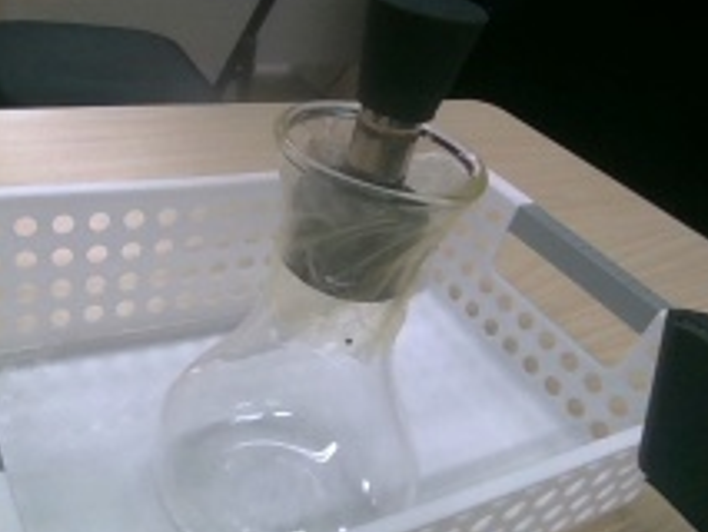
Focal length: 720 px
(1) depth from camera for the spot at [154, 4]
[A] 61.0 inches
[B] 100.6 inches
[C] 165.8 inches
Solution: A
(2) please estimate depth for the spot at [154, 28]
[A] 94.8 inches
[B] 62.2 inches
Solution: B
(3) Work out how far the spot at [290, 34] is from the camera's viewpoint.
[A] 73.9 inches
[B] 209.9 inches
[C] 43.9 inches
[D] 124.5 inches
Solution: A
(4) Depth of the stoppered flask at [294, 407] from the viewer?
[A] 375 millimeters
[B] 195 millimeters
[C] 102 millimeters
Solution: B
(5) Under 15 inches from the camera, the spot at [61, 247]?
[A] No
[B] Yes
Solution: B
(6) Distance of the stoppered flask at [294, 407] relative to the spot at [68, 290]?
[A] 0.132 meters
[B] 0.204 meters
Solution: A
